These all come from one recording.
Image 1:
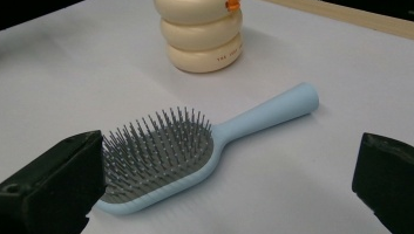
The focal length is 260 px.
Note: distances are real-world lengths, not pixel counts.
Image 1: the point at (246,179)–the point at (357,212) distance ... 8.2 cm
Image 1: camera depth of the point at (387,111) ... 24.5 cm
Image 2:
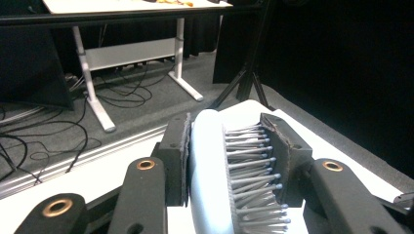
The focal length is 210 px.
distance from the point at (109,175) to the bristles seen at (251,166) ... 39.9 cm
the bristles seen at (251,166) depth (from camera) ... 9.3 cm
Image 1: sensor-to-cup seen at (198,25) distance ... 28.1 cm
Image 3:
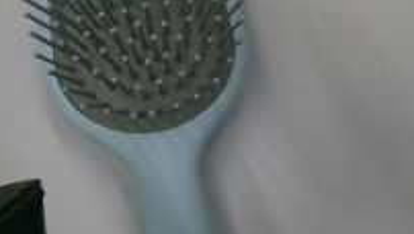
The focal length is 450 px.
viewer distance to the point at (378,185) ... 15.6 cm
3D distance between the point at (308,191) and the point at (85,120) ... 8.2 cm
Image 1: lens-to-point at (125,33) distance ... 43.6 cm
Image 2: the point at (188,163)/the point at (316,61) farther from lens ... the point at (316,61)
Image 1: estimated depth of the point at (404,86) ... 26.8 cm
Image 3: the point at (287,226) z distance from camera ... 15.3 cm
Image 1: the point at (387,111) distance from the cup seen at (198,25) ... 20.9 cm
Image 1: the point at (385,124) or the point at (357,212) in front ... the point at (357,212)
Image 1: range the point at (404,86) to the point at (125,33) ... 39.9 cm
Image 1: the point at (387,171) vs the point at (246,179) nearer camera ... the point at (387,171)
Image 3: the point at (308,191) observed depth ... 15.6 cm
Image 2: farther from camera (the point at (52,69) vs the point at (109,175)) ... the point at (52,69)
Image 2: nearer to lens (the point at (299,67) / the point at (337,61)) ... the point at (337,61)
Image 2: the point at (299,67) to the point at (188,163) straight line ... 143.3 cm
